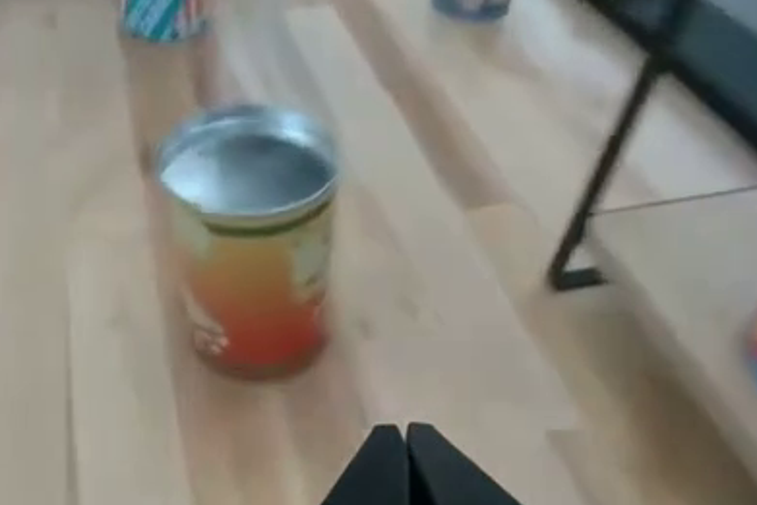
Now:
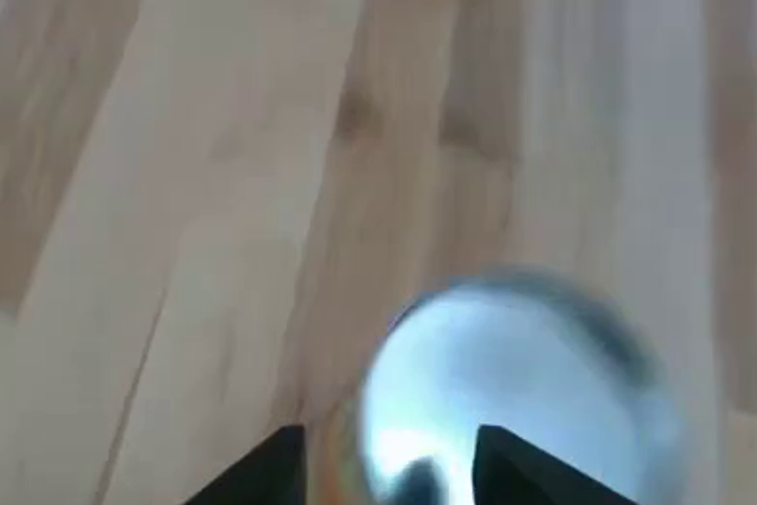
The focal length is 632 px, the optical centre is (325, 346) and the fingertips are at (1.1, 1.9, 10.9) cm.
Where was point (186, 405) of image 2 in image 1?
[105, 335]
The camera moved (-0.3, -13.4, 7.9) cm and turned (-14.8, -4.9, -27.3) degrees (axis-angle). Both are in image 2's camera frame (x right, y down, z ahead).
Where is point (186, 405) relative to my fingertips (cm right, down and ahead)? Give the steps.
In image 1: (105, 335)
Lens distortion: small
With the camera's turn undone = (105, 335) rotated by (14.8, 4.9, 27.3) degrees = (221, 83)
Disparity in y = 83 - 405 = -322 px
Pixels from centre = 83 - 346 = -263 px
Depth = (focal length * move down - pixels from centre * move ahead) / disparity = (632 * (-13.4) - (-263) * 7.9) / (-322) = (-8468.8 - (-2077.7)) / (-322) = -6391.1 / (-322) = 19.8 cm
Right of the camera = (x - centre x) * depth / focal length = (186 - 325) * 19.8 / 632 = -4.4 cm
Down from the camera = (y - centre y) * depth / focal length = (405 - 346) * 19.8 / 632 = 1.8 cm
Offset = (right, down, depth) - fingertips = (-4.4, 1.8, 19.8) - (1.1, 1.9, 10.9) = (-5.5, -0.1, 8.9) cm
Between the fingers? no
